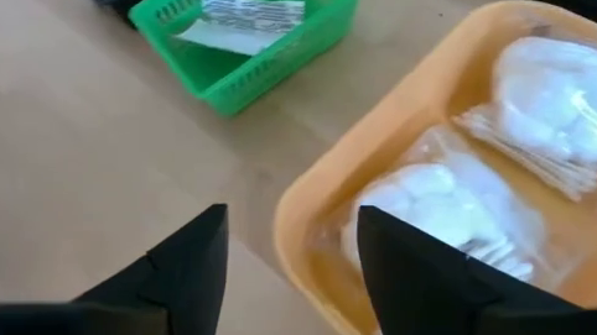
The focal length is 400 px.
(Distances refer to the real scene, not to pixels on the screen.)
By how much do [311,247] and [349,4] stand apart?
0.177 m

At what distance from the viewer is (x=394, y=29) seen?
0.335 meters

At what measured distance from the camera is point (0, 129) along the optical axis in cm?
33.8

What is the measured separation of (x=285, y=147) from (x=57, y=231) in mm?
185

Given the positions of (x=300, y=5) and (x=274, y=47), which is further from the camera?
(x=300, y=5)

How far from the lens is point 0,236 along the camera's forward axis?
29.4 cm

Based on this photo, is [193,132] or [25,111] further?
[25,111]

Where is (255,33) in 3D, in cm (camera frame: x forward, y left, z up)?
(31.2, 3.4, 10.5)

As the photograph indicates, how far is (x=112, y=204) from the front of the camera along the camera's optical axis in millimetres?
296

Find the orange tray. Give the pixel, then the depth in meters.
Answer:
(317, 202), 0.226 meters

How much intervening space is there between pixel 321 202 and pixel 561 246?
0.142m

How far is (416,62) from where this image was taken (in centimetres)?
32.1

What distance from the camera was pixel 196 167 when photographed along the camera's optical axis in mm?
302

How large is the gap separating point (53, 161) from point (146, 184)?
0.092 meters

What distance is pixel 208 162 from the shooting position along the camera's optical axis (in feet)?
0.992

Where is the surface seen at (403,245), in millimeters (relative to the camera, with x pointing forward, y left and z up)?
(84, -21, -16)

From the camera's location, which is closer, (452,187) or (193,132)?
(452,187)

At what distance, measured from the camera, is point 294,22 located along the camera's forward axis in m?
0.312
